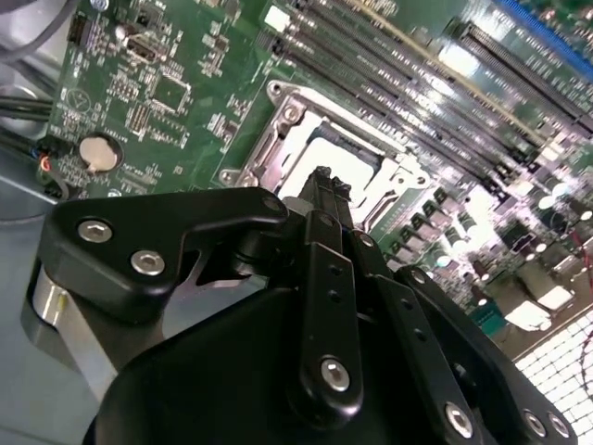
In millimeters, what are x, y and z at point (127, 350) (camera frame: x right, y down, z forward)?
(-30, 24, 66)

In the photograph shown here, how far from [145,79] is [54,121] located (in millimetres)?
59

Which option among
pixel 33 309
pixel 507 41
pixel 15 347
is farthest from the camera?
pixel 15 347

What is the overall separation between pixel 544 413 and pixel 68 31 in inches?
9.52

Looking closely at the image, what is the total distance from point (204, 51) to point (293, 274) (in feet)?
0.426

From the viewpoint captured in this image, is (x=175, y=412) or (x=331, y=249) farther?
(x=331, y=249)

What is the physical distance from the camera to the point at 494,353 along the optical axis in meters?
0.095

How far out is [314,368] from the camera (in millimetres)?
62

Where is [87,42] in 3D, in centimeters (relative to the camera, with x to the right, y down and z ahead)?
(-9.9, -8.6, 17.4)

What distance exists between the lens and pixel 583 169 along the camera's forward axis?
7.92 inches

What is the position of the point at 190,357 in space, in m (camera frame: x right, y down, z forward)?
(-0.018, 0.023, 0.062)

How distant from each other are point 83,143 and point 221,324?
0.556 ft

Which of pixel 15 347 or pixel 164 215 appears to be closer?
pixel 164 215

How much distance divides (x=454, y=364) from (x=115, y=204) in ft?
0.304

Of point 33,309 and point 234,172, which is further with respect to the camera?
point 234,172

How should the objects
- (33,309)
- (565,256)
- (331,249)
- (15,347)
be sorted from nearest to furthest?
(33,309) → (331,249) → (565,256) → (15,347)

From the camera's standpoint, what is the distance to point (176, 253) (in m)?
0.078

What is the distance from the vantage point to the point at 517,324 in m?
0.223

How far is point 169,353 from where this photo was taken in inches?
2.39

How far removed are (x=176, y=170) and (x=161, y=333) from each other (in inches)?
5.88

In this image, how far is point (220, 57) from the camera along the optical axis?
0.176 m

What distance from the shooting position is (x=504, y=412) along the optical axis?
0.259 ft

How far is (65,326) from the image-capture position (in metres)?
0.073
